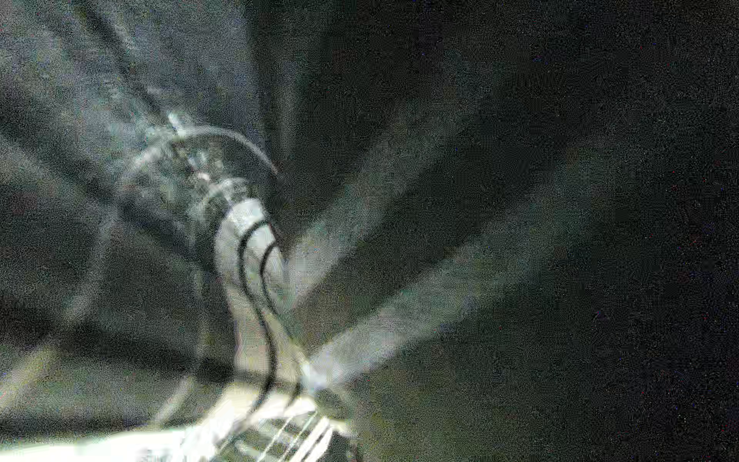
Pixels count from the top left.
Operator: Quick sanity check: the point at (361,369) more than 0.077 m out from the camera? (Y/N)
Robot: Y.
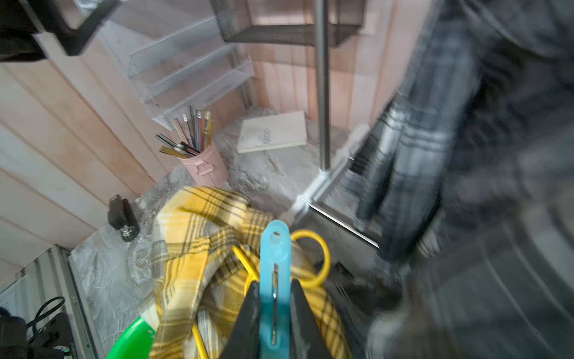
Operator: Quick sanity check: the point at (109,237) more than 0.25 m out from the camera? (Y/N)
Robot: Y.
